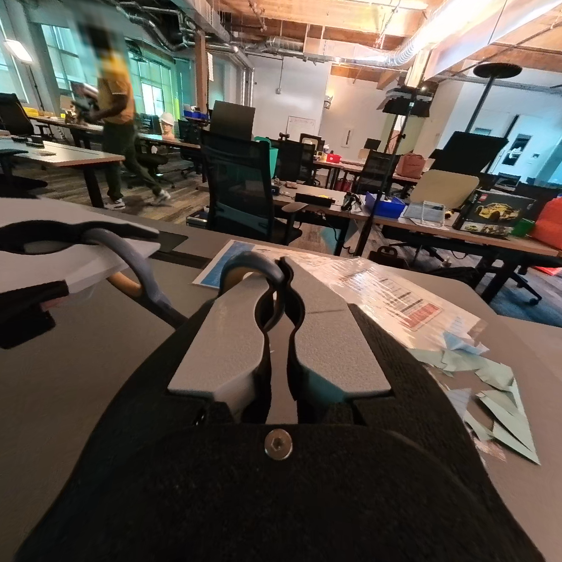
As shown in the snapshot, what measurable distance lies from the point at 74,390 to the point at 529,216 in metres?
2.50

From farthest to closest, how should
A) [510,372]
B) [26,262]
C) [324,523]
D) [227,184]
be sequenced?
[227,184], [510,372], [26,262], [324,523]

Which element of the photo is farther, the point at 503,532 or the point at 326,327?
the point at 326,327

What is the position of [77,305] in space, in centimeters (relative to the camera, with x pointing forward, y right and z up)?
(33.8, -29.2, -3.5)

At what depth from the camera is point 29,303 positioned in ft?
0.39

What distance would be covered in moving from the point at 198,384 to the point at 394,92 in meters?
1.75

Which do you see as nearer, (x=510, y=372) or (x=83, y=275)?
(x=83, y=275)

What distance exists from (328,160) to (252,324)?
4.30m

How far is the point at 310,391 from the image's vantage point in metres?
0.07

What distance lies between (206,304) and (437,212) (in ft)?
6.48

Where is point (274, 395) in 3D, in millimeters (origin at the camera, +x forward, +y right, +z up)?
(266, -7, -129)

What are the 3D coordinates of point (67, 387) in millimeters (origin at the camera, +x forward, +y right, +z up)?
(241, -218, -109)

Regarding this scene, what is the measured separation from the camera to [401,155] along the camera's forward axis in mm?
3589

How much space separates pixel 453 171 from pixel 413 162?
8.258ft

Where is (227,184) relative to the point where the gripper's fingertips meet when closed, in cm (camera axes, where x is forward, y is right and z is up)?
(115.7, -29.7, 52.2)

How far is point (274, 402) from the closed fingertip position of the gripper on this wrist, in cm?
18.1

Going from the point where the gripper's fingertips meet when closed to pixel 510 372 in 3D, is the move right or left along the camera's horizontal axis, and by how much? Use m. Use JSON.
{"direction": "right", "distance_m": 0.337}

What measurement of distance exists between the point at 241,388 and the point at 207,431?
0.02 metres

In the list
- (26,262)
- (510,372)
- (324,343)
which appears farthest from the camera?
(510,372)

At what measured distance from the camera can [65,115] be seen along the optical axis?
3970mm

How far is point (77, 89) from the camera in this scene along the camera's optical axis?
3469mm

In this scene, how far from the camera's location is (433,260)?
9.592 feet

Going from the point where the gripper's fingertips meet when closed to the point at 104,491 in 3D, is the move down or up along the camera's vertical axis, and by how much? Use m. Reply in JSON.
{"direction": "down", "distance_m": 0.053}

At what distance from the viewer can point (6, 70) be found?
4658mm

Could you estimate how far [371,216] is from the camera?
5.135 feet

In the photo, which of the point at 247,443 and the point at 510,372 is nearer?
the point at 247,443

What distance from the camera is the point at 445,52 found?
4.33 m
